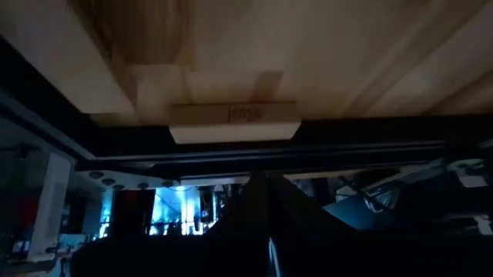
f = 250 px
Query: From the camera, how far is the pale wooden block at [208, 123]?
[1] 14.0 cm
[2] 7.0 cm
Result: [1] 14.0 cm
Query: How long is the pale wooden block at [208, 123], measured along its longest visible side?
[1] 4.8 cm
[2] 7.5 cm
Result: [2] 7.5 cm
